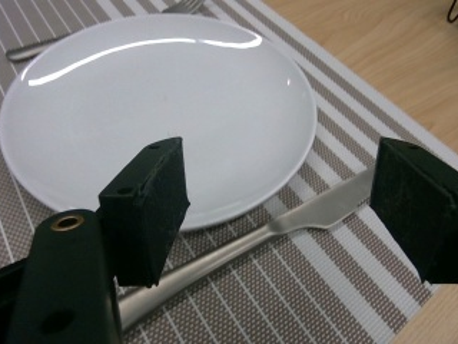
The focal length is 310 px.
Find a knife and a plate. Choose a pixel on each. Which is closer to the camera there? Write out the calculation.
Knife: at (332, 205), depth: about 18.8 cm
Plate: at (153, 78), depth: about 23.5 cm
Compare the depths: 18.8 < 23.5
Closer to the camera: knife
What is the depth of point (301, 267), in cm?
16.8
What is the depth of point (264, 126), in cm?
21.9
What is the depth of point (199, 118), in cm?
21.8
